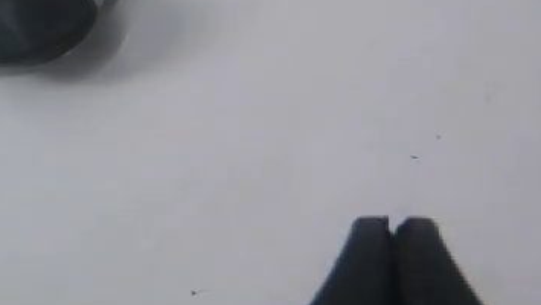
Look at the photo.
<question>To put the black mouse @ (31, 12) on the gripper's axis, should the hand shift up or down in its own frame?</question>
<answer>down</answer>
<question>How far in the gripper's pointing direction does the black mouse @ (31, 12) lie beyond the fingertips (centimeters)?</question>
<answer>28.8</answer>
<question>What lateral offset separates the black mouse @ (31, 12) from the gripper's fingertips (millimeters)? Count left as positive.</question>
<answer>190</answer>
